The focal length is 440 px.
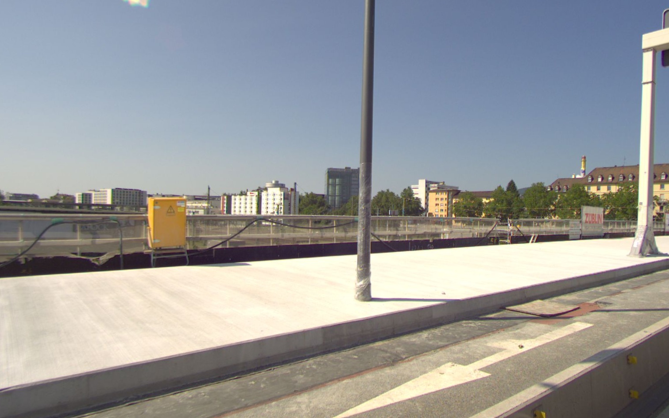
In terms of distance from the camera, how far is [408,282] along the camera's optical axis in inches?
323

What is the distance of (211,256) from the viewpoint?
419 inches

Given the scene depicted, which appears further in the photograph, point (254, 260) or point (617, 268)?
point (617, 268)

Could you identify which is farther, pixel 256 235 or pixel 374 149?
pixel 256 235

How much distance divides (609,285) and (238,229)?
902 centimetres

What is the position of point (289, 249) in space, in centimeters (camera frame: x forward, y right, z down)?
(1213, -125, 108)

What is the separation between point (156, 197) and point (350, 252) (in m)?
6.09

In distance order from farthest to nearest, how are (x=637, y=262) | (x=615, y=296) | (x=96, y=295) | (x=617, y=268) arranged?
(x=637, y=262) → (x=617, y=268) → (x=615, y=296) → (x=96, y=295)

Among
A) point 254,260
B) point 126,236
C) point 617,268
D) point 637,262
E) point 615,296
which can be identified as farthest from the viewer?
point 637,262

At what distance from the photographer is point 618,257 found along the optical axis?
13.7 metres

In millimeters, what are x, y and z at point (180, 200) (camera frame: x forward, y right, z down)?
(9741, -3391, -178)

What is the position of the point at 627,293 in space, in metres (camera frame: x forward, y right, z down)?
(8.64, 5.82, 1.61)

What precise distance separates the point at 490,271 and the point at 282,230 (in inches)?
213

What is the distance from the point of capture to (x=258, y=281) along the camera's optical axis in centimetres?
780

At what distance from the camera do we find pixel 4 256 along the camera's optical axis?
816 cm

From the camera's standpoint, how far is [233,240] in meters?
11.0

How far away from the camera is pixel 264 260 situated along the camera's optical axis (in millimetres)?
10611

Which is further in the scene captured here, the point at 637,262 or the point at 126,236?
the point at 637,262

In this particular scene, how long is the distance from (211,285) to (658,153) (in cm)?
1638

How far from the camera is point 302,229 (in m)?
12.4

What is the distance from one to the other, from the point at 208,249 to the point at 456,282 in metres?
5.83

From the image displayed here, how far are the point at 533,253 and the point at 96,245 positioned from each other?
41.2ft

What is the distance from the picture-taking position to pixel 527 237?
20762mm
